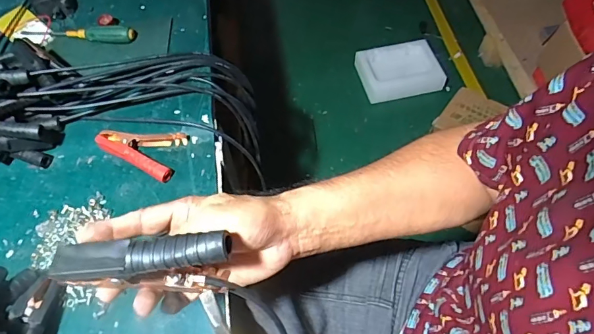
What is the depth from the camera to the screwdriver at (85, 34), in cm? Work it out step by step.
Edge pixels: (44, 34), (137, 34)
Real size parallel to the image plane ≈ 17.9 cm
Size in the image = 137 - 44 = 93 px
Focal length ≈ 420 px
Distance from the camera = focal length * real size / size in the image = 420 * 17.9 / 93 = 80.8 cm
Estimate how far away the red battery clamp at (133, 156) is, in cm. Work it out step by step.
Edge pixels: (97, 134), (174, 173)
Real size parallel to the image plane ≈ 13.5 cm
Size in the image = sqrt((174 - 97)^2 + (173 - 134)^2) = 86 px
Distance from the camera = focal length * real size / size in the image = 420 * 13.5 / 86 = 65.9 cm
